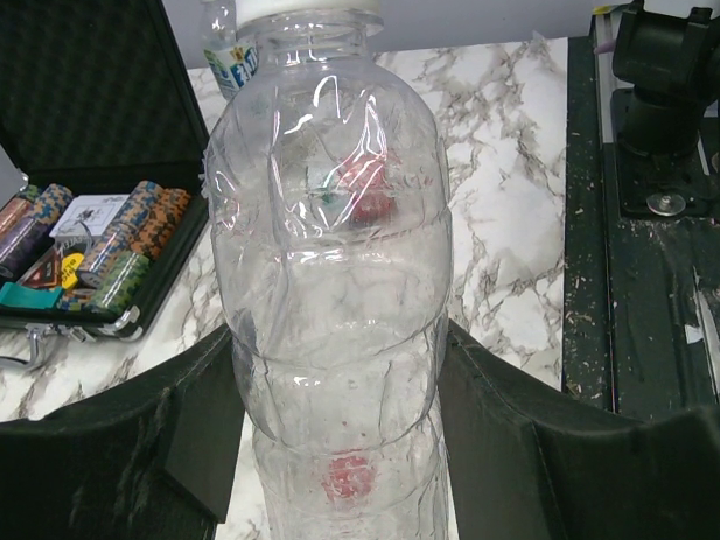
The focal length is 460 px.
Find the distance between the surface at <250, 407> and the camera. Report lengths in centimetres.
Approx. 10.9 cm
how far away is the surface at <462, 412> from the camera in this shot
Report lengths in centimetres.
Approx. 10.9 cm
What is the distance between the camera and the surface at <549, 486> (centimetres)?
Approx. 6.0 cm
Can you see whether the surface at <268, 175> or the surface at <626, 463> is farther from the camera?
The surface at <268, 175>
